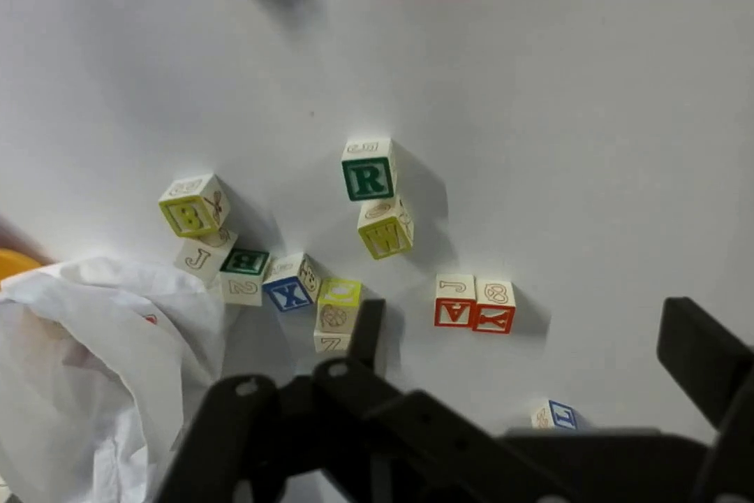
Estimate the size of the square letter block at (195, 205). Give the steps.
Physical span ≈ 4.0 cm
Edges: (167, 220), (222, 192)
Span in pixels = √((222 - 167)² + (220 - 192)²) = 62 px
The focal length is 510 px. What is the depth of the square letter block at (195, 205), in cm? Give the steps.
Depth = focal length × physical span / span in pixels = 510 × 4.0 / 62 = 32.9 cm
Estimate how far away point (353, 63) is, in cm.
31.1
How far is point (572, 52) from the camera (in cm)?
30.6
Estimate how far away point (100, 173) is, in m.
0.35
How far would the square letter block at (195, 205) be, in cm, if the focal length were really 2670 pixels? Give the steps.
Depth = focal length × physical span / span in pixels = 2670 × 4.0 / 62 = 172.3 cm
